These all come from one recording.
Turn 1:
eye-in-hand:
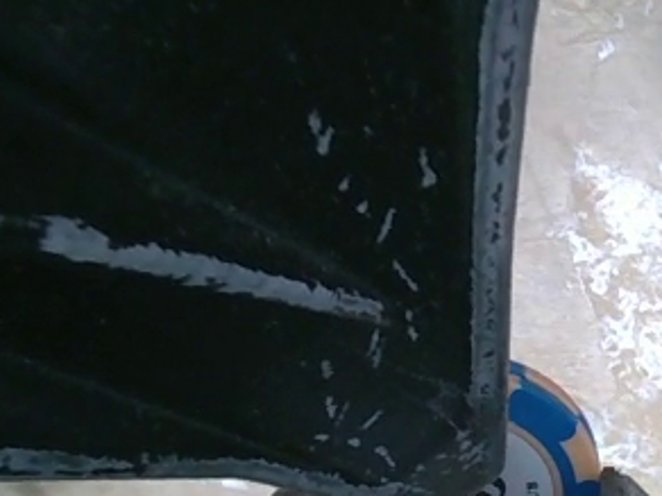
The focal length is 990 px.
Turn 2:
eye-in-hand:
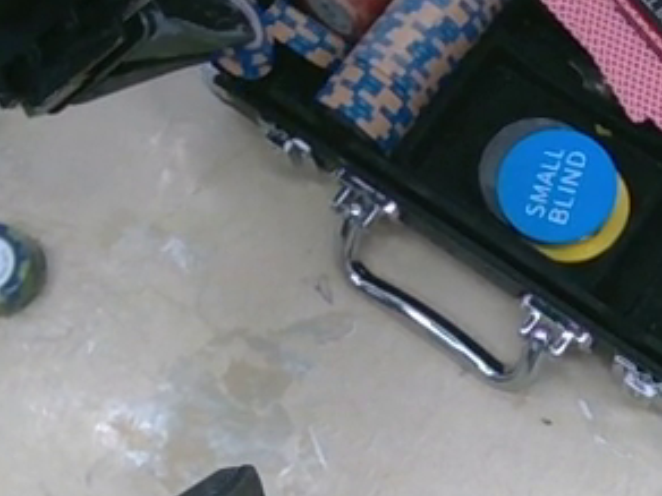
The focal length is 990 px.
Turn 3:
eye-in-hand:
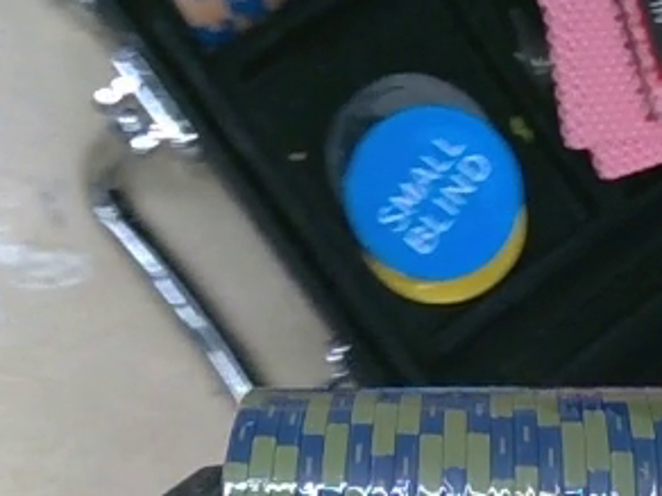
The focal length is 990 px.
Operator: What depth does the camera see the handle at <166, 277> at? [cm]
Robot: Approximately 29.1 centimetres.
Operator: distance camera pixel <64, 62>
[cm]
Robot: Approximately 30.9 centimetres.
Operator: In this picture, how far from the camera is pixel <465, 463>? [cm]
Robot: Approximately 13.2 centimetres.
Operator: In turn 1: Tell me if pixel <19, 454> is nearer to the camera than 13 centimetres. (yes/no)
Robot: Yes.
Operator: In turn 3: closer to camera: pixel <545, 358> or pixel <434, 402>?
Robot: Pixel <434, 402>.
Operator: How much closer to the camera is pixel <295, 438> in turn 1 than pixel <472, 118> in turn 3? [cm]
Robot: 19.8 centimetres.
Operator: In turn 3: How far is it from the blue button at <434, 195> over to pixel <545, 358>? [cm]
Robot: Approximately 6.1 centimetres.
